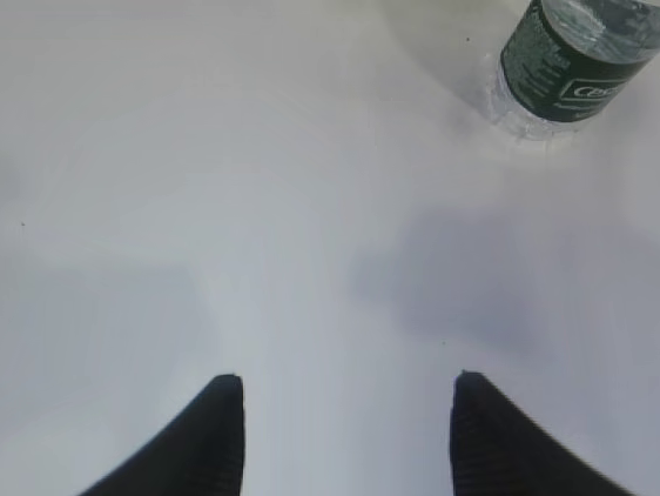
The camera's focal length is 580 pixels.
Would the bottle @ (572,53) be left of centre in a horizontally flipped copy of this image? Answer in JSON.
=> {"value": "yes"}
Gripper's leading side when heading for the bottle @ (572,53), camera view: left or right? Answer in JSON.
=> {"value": "right"}
